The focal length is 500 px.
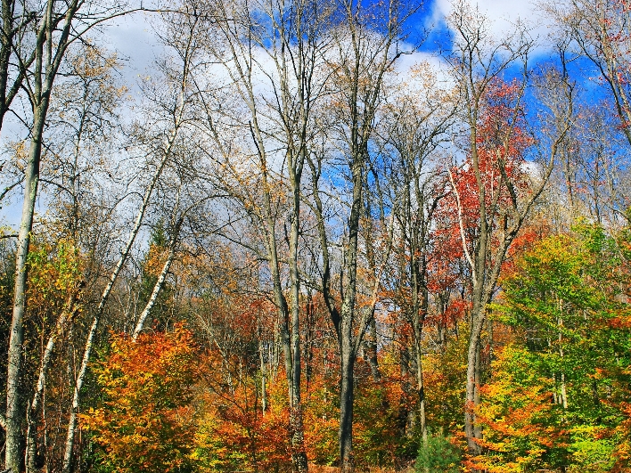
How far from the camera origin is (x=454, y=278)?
23.6 m

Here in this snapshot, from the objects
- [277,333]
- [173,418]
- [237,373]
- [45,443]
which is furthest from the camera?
[277,333]

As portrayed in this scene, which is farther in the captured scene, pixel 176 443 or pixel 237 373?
pixel 237 373

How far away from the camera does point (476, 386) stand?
526 inches

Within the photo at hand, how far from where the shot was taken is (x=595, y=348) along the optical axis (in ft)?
43.9

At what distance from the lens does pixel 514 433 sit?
41.9ft

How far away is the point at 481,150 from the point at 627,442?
10.9 metres

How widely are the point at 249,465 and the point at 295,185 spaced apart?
28.0 ft

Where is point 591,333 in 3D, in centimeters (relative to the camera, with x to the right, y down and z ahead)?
(776, 273, 1352)

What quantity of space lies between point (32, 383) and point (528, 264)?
1341 cm

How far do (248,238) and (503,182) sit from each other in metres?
9.40

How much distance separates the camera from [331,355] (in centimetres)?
2522

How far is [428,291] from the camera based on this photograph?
75.4 feet

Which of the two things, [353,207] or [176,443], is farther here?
[353,207]

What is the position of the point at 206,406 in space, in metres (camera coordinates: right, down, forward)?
(-4.13, 6.50, 19.20)

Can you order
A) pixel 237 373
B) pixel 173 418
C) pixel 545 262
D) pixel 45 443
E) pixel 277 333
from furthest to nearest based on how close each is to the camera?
pixel 277 333
pixel 237 373
pixel 545 262
pixel 173 418
pixel 45 443

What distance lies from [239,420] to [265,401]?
5.10 metres

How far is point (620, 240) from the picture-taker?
520 inches

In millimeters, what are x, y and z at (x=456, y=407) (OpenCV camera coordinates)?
(5352, 6471, 18440)

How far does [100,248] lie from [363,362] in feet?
41.9

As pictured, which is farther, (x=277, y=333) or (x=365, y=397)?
(x=277, y=333)

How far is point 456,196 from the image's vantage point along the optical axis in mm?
15149

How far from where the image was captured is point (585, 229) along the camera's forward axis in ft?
46.7
